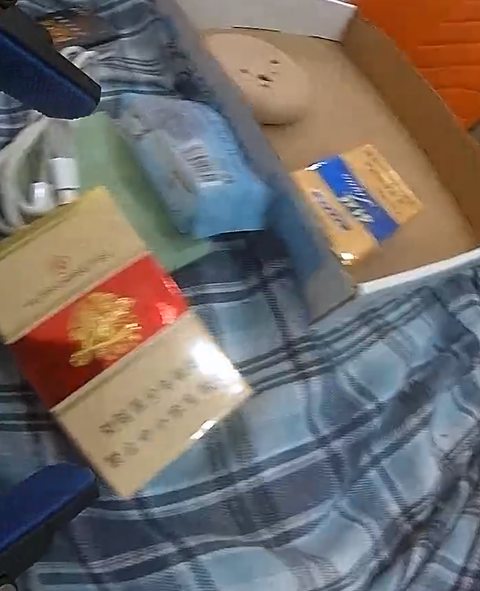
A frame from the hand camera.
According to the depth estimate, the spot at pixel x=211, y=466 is fourteen centimetres from the camera.
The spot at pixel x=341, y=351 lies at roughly nineteen centimetres from the camera.
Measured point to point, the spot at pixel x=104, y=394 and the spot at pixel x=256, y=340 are seven centimetres apart.
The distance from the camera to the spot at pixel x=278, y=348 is seventeen centimetres.
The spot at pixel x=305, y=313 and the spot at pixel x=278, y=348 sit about two centimetres from each other.
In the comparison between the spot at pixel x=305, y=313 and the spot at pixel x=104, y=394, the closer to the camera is the spot at pixel x=104, y=394.
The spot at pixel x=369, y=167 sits twenty-three centimetres from the camera.
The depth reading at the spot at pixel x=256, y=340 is seventeen centimetres.
